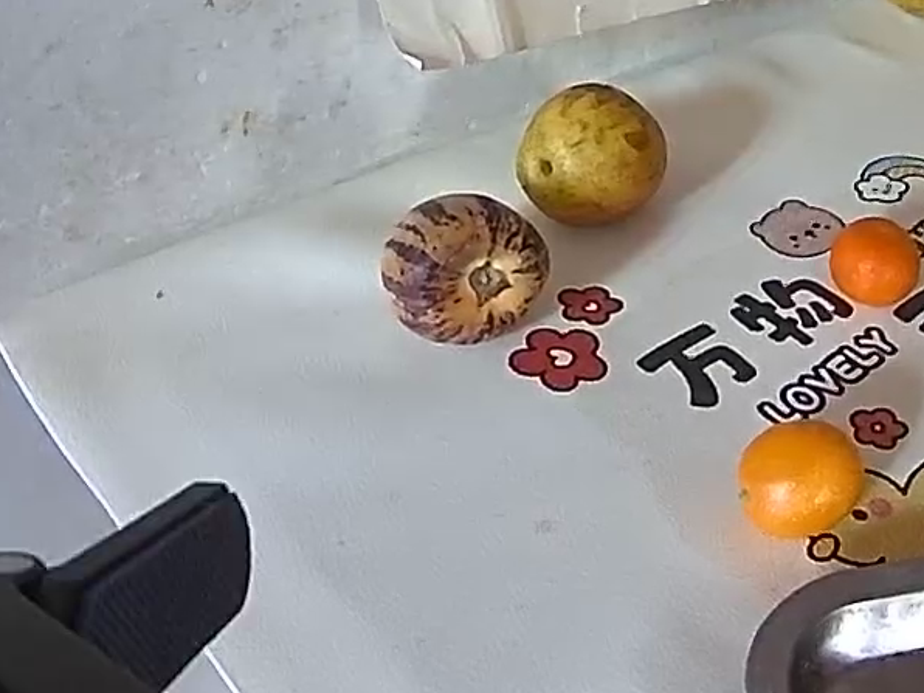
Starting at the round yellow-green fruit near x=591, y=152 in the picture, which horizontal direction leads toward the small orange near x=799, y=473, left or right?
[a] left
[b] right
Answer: b
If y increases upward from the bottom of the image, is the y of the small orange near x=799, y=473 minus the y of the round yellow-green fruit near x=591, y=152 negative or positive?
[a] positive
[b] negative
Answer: b
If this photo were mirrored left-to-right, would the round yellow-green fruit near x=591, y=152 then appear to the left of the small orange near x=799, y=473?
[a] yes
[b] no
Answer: b
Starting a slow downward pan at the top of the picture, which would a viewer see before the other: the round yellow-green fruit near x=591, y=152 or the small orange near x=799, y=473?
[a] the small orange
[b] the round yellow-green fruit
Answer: b
